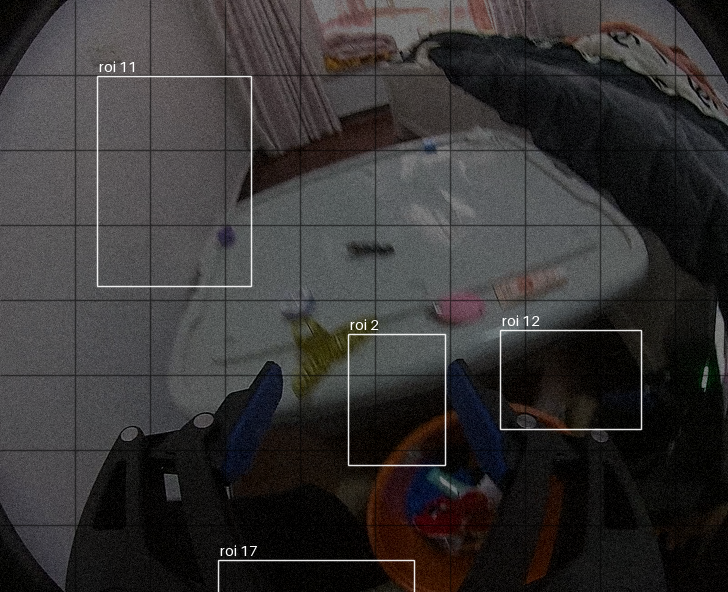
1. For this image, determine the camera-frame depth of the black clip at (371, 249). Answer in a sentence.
The z-distance from the camera to the black clip at (371, 249) is 33.5 cm.
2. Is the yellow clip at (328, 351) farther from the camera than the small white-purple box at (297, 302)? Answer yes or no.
No
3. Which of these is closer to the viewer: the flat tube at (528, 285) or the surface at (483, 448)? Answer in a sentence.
When the flat tube at (528, 285) and the surface at (483, 448) are compared by distance to the camera, the closer is the surface at (483, 448).
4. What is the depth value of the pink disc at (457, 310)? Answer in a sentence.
The distance from the camera to the pink disc at (457, 310) is 24.7 cm.
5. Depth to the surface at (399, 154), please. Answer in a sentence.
Measured from the camera, the surface at (399, 154) is 49.4 cm away.
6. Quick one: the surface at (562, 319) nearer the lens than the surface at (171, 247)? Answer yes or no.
Yes
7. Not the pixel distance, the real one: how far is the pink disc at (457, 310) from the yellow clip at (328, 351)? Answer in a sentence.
The real-world distance between the pink disc at (457, 310) and the yellow clip at (328, 351) is approximately 12.3 cm.
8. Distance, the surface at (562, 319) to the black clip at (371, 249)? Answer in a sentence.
The direct distance between the surface at (562, 319) and the black clip at (371, 249) works out to 22.8 cm.
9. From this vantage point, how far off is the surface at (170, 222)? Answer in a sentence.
The surface at (170, 222) is at a depth of 68.6 cm.
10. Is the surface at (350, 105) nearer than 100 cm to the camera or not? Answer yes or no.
No
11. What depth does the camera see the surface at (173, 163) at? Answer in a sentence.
From the viewpoint of this photo, the surface at (173, 163) is 73.7 cm away.
